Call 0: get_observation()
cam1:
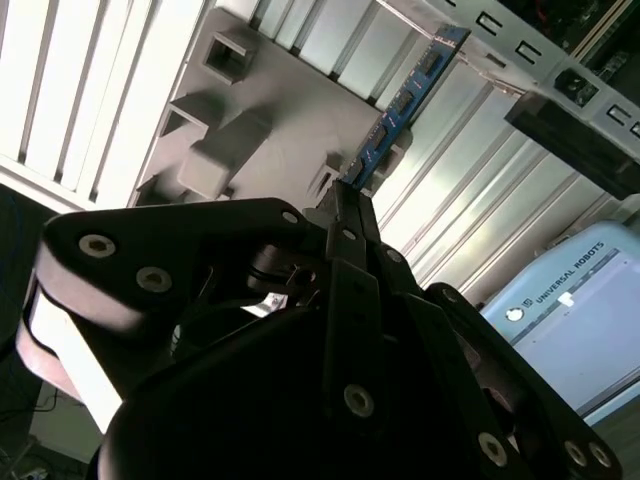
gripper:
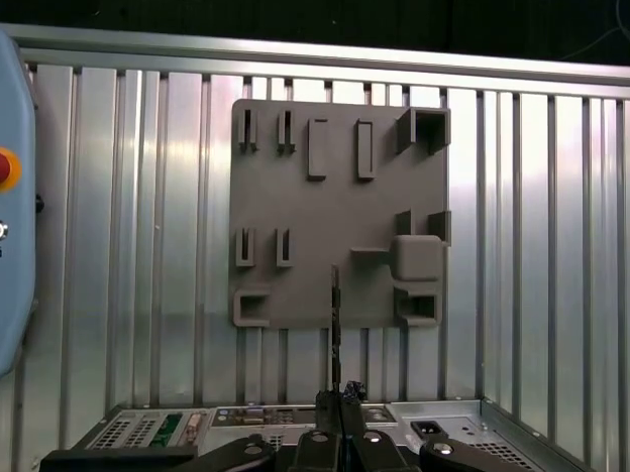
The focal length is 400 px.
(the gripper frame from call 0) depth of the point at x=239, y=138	35.4 cm
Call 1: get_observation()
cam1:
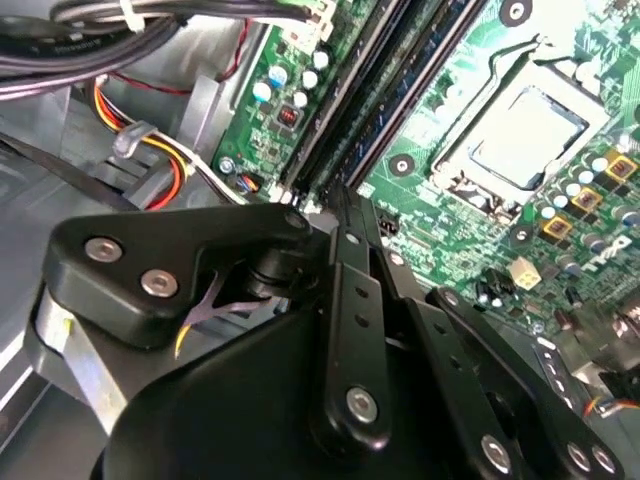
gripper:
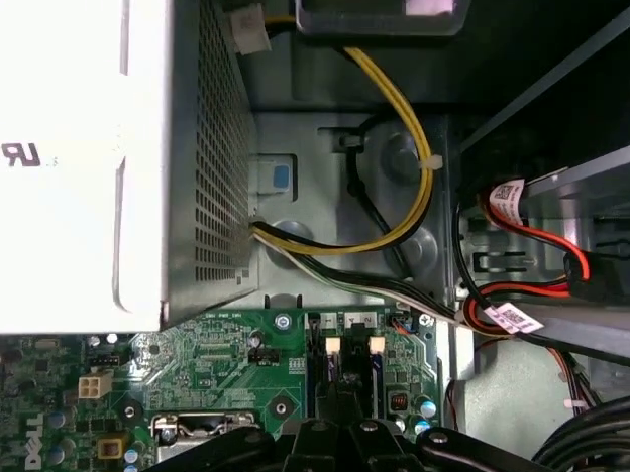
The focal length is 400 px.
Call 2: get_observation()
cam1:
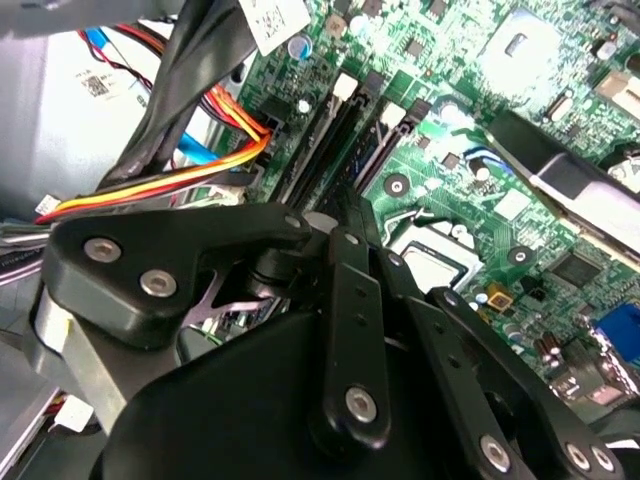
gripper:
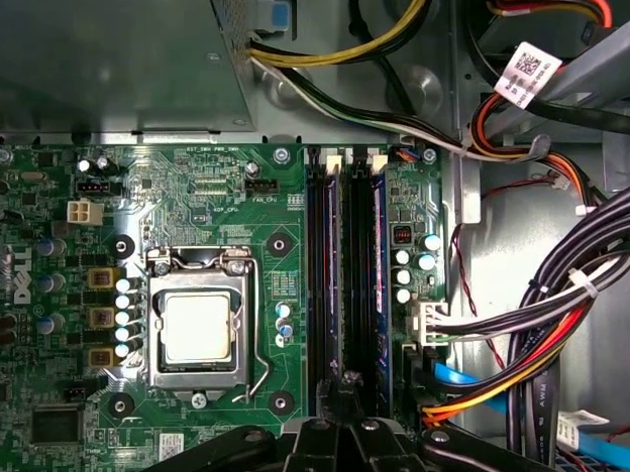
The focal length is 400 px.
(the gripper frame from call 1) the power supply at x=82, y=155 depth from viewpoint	6.5 cm
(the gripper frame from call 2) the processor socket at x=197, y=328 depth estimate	18.3 cm
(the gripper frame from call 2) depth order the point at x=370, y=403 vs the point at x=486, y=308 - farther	the point at x=486, y=308
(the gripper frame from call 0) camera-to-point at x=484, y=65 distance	41.3 cm
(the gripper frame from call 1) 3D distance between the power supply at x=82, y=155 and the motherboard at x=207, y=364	15.7 cm
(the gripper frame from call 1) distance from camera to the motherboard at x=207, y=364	20.0 cm
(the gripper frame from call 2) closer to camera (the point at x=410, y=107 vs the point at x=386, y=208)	the point at x=386, y=208
